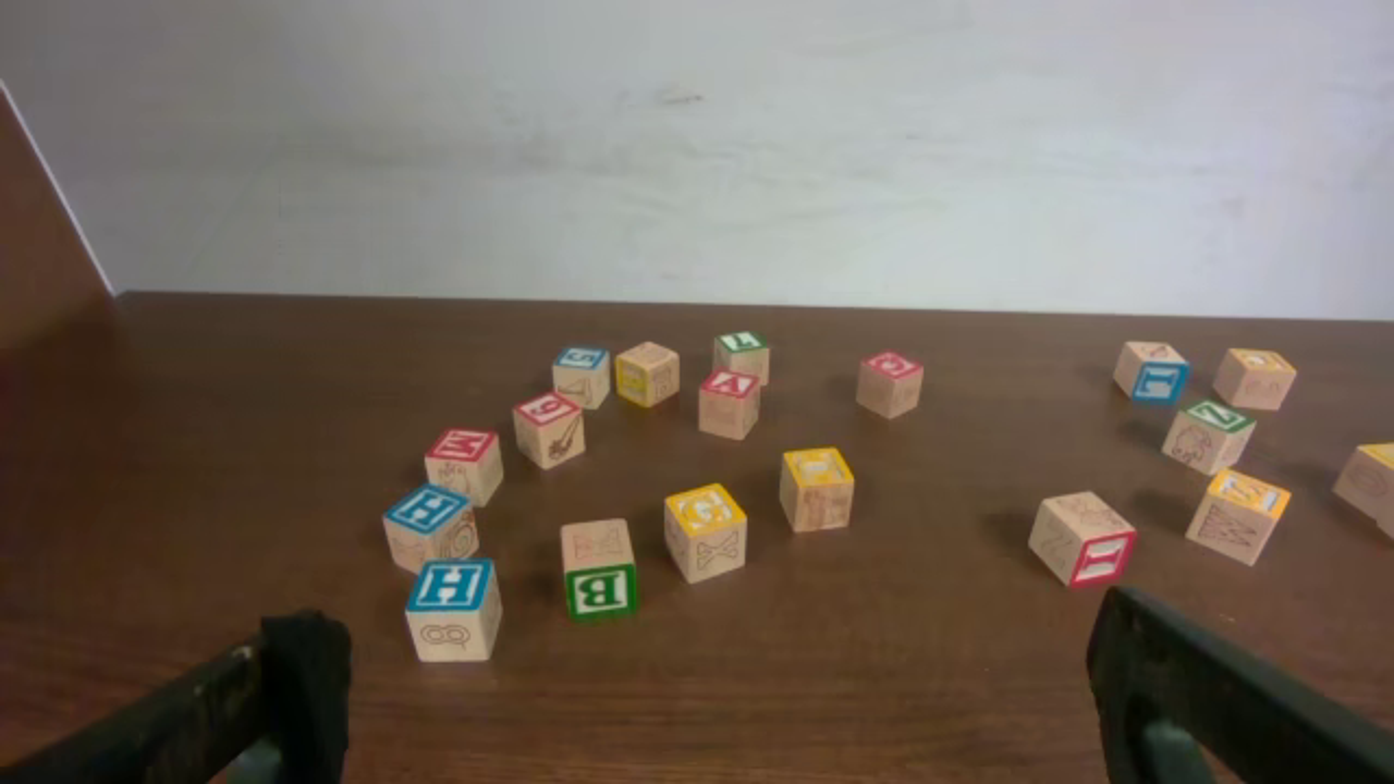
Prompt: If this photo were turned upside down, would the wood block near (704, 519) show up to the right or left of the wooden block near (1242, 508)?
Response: right

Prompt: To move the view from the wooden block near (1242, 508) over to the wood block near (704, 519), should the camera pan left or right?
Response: left

